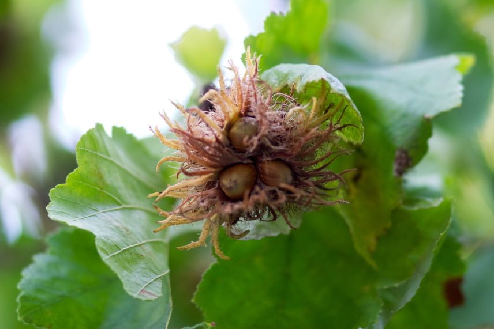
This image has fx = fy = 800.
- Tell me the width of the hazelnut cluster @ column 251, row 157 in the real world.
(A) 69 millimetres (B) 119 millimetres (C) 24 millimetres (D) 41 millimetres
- A
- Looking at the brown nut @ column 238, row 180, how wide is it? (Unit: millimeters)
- 13 millimetres
